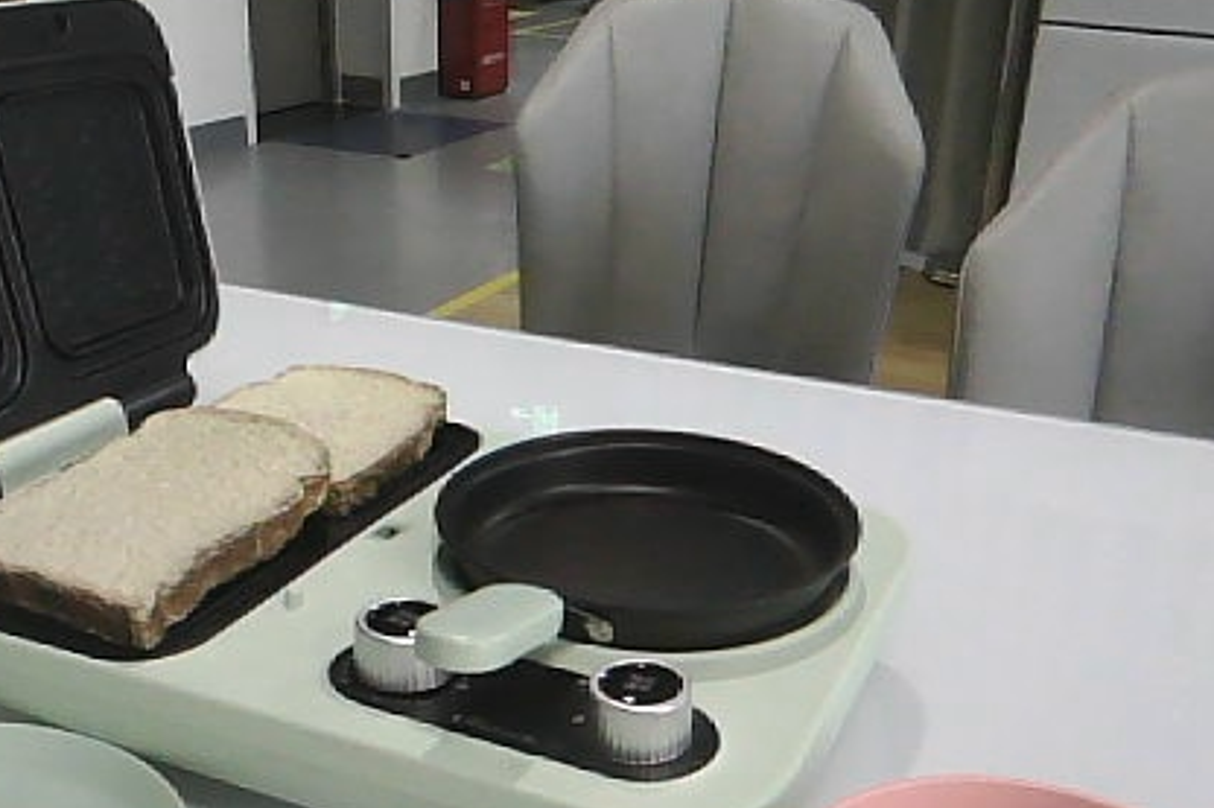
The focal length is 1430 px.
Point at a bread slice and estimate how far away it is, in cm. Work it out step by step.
Pixel: (121, 538)
Edges: (18, 604), (315, 441)
Size in pixels = √((315 - 18)² + (604 - 441)²) = 339 px
Actual size ≈ 13.2 cm
Distance from the camera = focal length × actual size / size in pixels = 1430 × 13.2 / 339 = 55.7 cm
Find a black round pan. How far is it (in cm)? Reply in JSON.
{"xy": [672, 538], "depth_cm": 58.8}
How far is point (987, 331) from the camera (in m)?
1.240
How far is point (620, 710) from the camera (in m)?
0.430
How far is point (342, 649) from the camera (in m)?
0.489
